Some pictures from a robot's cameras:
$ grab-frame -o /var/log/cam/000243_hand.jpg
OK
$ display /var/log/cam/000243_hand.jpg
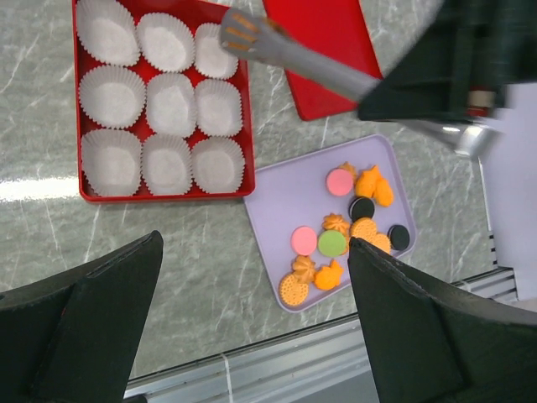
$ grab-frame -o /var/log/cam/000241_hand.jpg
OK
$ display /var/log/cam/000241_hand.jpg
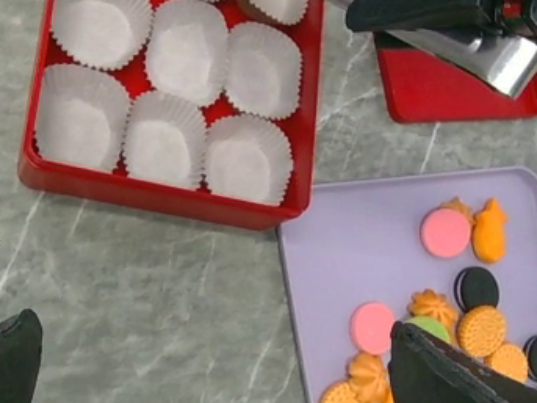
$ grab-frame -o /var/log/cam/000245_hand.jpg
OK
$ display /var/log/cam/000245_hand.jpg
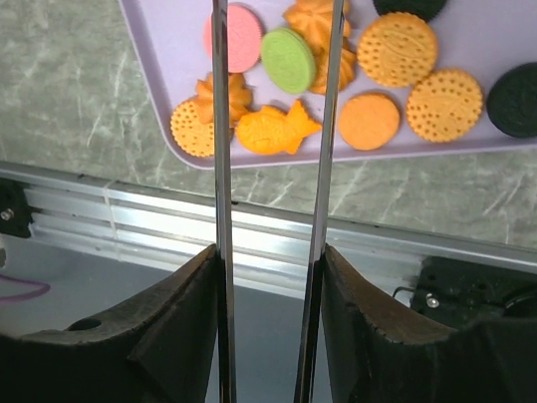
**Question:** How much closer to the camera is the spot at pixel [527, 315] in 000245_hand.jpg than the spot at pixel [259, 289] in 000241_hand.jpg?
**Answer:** 19.8 centimetres

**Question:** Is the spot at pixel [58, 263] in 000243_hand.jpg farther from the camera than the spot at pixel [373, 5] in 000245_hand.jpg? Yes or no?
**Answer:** yes

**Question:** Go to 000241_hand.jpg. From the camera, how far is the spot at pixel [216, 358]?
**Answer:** 45.6 centimetres

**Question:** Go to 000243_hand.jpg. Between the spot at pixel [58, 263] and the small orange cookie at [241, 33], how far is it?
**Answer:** 32.0 centimetres

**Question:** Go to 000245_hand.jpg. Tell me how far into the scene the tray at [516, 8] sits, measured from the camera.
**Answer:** 22.5 centimetres

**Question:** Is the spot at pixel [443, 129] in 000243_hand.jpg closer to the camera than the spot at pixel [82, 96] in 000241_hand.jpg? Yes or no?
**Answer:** yes

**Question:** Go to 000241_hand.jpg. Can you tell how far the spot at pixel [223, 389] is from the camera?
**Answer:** 45.3 centimetres

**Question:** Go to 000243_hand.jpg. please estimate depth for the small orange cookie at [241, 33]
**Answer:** 31.4 centimetres

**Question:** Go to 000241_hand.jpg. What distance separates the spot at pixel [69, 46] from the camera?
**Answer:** 43.7 centimetres

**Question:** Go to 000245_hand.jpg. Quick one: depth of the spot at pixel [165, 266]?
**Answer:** 41.7 centimetres

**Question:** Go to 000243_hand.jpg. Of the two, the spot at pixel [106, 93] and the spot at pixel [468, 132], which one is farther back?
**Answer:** the spot at pixel [106, 93]

